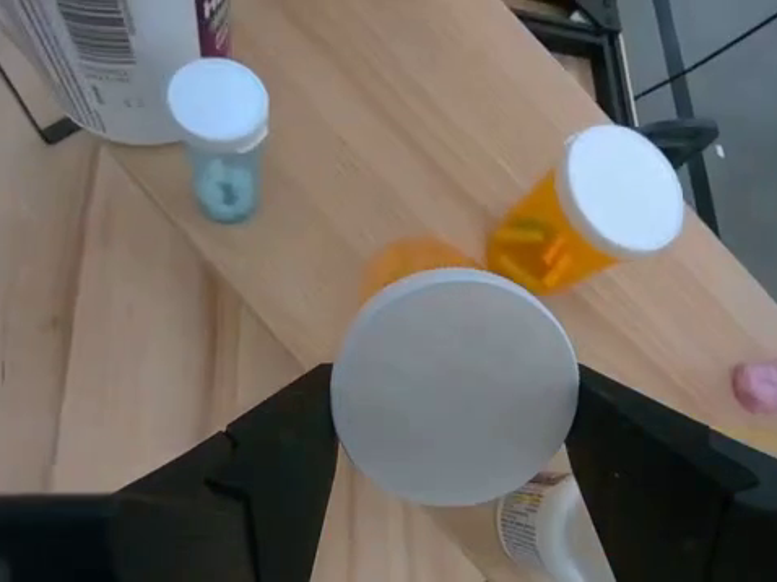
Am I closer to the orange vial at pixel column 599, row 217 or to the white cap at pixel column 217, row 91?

The orange vial.

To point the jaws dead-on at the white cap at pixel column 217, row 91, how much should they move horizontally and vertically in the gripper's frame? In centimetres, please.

6.2 cm to the left and 5.6 cm up.

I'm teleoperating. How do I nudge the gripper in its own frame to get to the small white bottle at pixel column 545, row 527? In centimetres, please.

3.2 cm to the right, 7.0 cm down and 3.0 cm forward.

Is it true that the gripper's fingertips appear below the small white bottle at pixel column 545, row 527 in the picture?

No.

